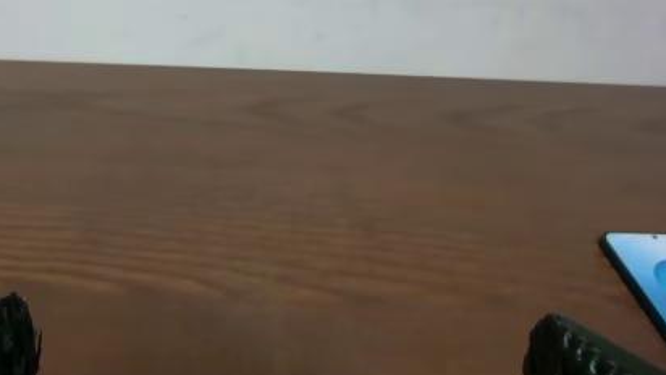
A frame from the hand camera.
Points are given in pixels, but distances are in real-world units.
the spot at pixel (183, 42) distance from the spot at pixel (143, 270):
13.2 inches.
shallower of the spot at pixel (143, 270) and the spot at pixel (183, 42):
The spot at pixel (143, 270).
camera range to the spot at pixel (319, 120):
20.4 inches.
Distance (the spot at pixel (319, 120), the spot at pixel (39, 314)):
12.1 inches.
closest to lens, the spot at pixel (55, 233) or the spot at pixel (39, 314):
The spot at pixel (39, 314).
